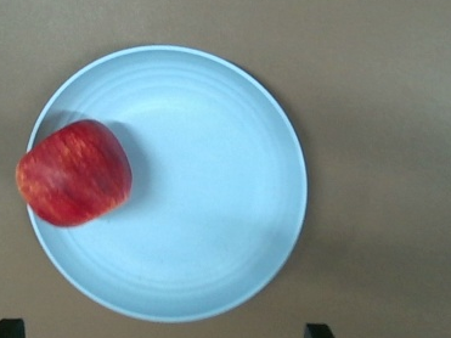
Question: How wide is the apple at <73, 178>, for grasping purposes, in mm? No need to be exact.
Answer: 69 millimetres.

